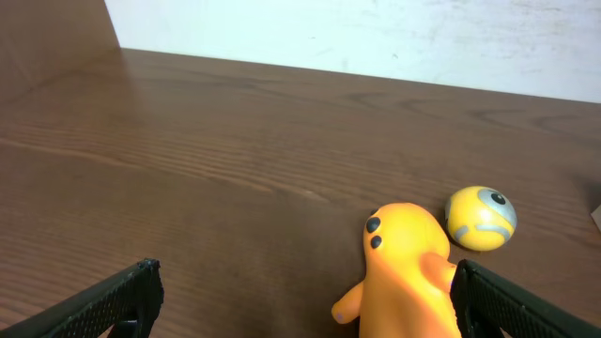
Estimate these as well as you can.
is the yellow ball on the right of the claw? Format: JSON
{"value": true}
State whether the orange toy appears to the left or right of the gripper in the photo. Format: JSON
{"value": "right"}
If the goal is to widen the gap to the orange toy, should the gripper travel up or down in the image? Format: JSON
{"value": "up"}
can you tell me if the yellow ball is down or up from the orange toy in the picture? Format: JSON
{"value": "up"}
